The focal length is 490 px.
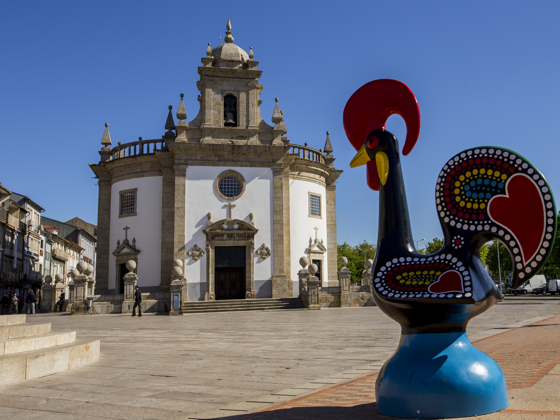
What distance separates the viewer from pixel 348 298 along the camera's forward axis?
27058mm

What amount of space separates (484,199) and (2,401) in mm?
5995

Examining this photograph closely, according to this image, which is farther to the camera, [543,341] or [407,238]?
[543,341]

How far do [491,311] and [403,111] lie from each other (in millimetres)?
18502

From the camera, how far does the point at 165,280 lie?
2854cm

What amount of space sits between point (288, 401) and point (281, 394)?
0.58 meters

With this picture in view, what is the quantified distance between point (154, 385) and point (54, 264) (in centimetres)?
5814

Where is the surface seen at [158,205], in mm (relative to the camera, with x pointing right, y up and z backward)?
(-7382, 250, -29793)

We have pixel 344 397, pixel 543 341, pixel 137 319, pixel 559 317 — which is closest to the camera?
pixel 344 397

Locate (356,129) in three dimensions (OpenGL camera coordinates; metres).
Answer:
(0.86, 0.90, -5.46)

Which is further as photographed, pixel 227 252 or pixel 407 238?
pixel 227 252

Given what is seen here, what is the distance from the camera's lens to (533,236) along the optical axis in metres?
4.23

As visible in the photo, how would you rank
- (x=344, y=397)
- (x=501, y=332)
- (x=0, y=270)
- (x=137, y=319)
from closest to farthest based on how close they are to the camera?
(x=344, y=397) < (x=501, y=332) < (x=137, y=319) < (x=0, y=270)

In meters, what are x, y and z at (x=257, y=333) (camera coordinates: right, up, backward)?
(-0.66, -3.58, -14.15)

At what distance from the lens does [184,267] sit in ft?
92.1

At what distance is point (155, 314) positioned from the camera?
82.4 ft

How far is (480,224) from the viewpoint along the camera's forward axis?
4.51 meters

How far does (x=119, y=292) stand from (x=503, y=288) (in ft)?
168

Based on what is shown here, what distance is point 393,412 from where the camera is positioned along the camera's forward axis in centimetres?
431

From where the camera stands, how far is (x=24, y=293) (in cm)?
4800

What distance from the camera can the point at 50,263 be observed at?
2260 inches

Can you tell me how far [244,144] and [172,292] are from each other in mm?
10004

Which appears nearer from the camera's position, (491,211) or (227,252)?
(491,211)
